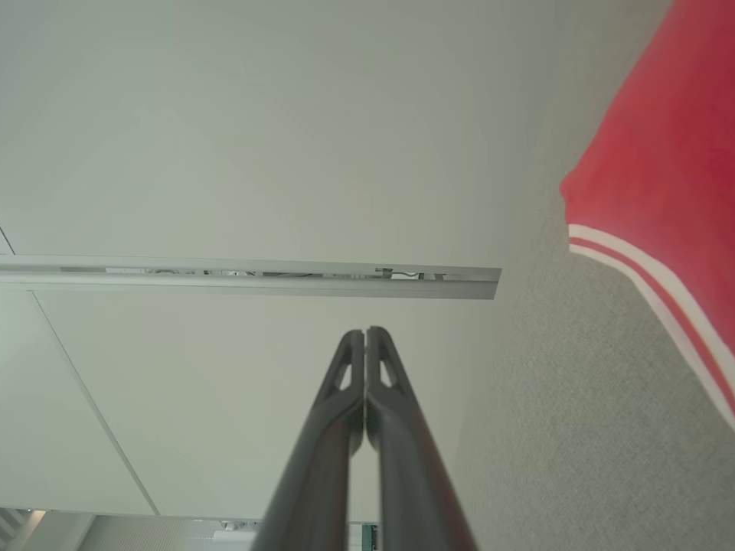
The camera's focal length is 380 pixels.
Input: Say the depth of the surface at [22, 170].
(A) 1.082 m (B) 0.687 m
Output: B
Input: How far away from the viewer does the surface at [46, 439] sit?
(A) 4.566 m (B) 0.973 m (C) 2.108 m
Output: B
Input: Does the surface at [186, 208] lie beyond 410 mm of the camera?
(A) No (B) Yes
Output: B
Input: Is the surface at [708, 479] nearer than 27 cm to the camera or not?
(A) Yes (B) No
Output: A
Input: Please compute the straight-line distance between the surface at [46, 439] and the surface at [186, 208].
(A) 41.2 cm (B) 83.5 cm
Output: B
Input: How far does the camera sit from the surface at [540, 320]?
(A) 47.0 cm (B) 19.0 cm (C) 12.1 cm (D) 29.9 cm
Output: D
